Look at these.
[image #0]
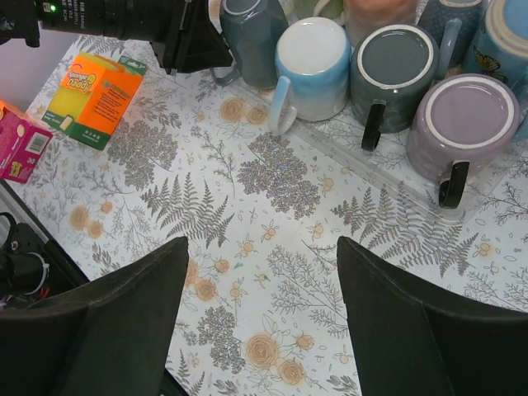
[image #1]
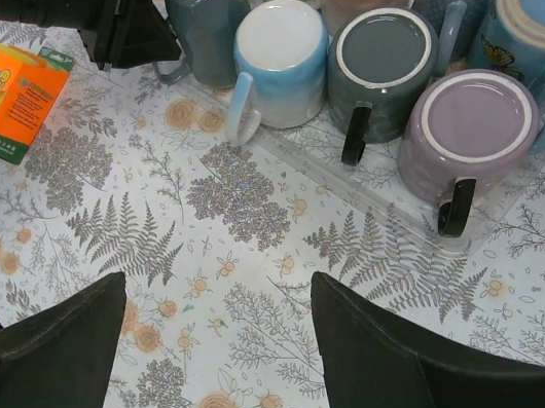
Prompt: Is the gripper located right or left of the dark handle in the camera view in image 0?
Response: Left

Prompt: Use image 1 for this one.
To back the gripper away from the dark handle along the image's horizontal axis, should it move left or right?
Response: Left

